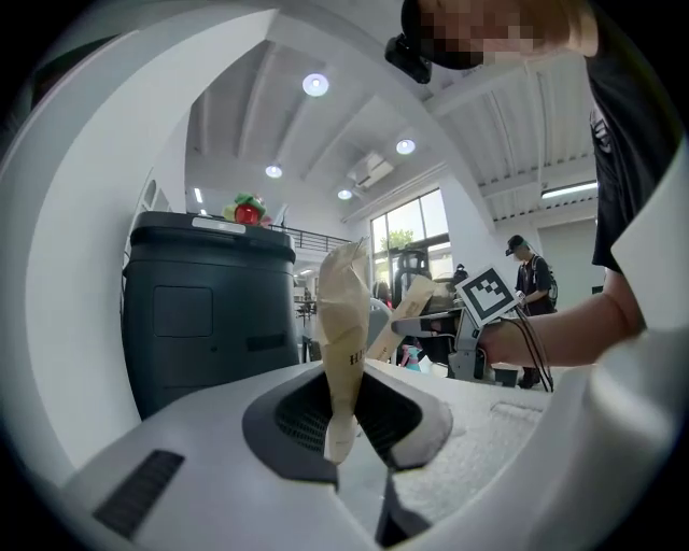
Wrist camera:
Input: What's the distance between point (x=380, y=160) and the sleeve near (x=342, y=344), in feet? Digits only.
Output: 19.6
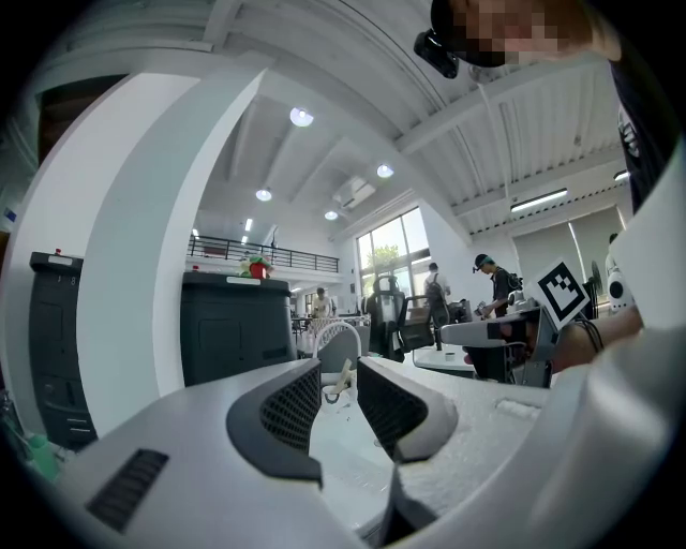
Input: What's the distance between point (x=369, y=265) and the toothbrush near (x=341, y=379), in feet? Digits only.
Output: 20.9
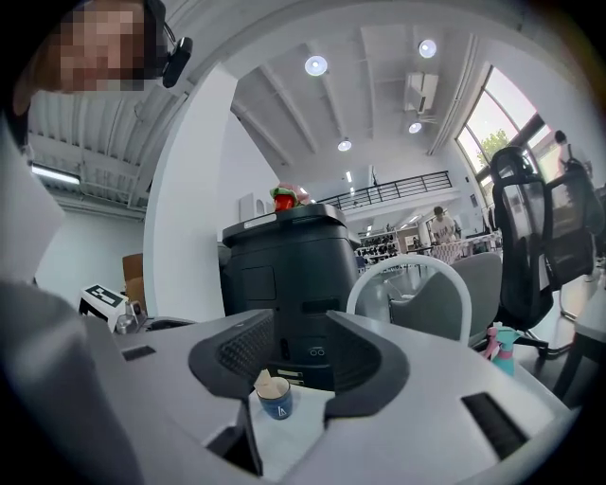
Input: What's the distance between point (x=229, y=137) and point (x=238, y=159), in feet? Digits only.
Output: 1.5
